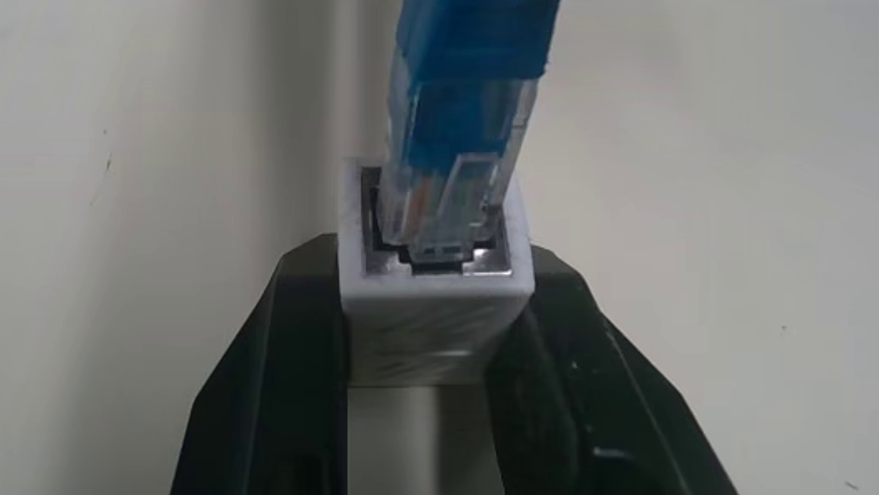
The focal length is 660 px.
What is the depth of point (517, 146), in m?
0.062
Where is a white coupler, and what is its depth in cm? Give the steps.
Position in the image: (436, 291)
Opposite edges: (340, 272), (533, 272)
Size in pixels = 533 - 340 = 193 px
Real size ≈ 2.1 cm
Depth = focal length · real size / size in pixels = 660 · 2.1 / 193 = 7.2 cm
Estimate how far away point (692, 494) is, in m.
0.056
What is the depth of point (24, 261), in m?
0.100
